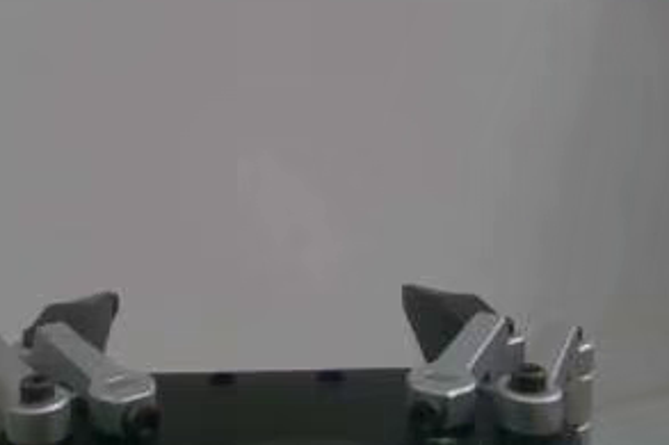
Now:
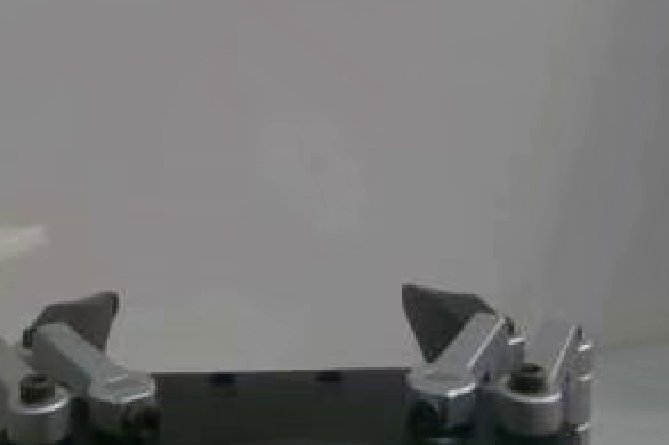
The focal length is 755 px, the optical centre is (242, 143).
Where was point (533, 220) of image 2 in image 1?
[517, 281]
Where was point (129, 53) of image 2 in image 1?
[109, 138]
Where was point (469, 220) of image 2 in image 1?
[454, 284]
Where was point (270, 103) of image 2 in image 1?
[251, 180]
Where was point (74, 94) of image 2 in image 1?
[56, 181]
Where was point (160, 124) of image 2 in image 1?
[144, 206]
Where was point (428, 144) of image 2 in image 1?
[409, 212]
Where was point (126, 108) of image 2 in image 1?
[109, 192]
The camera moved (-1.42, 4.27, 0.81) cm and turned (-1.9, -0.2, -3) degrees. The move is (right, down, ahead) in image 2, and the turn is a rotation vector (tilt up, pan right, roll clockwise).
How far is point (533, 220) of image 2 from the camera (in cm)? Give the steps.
Match in image 1: (517, 281)
Lens distortion: small
With the camera's turn undone = (517, 281) rotated by (1.9, 0.2, 3) degrees = (511, 270)
Shift in y = 270 - 220 = 50 px
Pixels from centre = 270 - 143 = 127 px
Depth = (focal length · move down - pixels from centre · move ahead) / shift = (755 · 4.27 - 127 · 0.81) / 50 = (3223.85 - 102.87) / 50 = 3120.98 / 50 = 62.4 cm
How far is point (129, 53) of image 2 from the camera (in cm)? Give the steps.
Match in image 1: (109, 138)
Lens distortion: small
With the camera's turn undone = (109, 138) rotated by (1.9, 0.2, 3) degrees = (113, 106)
Shift in y = 106 - 53 = 53 px
Pixels from centre = 106 - 143 = -37 px
Depth = (focal length · move down - pixels from centre · move ahead) / shift = (755 · 4.27 - (-37) · 0.81) / 53 = (3223.85 - (-29.97)) / 53 = 3253.82 / 53 = 61.4 cm
